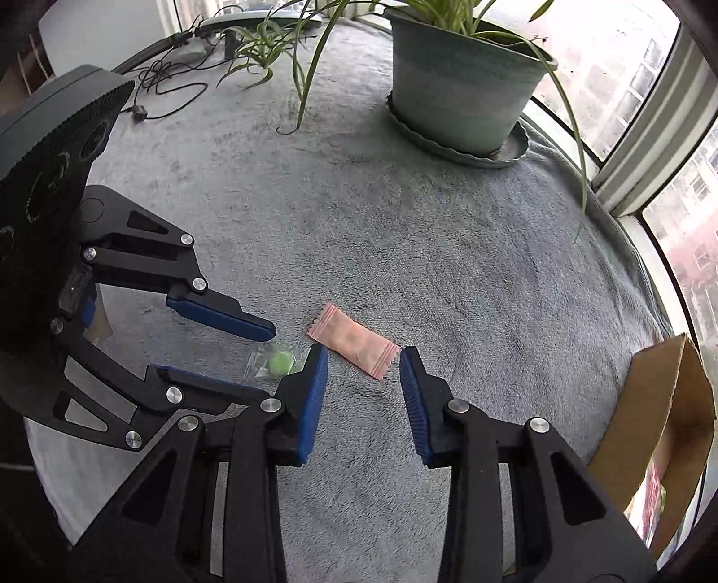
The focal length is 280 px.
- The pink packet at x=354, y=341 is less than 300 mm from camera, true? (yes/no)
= Yes.
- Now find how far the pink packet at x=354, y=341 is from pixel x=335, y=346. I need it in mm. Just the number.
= 11
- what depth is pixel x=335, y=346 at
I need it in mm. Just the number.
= 150
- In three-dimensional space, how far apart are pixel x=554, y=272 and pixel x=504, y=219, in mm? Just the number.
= 58
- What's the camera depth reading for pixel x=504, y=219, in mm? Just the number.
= 193
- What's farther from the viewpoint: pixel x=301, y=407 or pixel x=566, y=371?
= pixel x=566, y=371
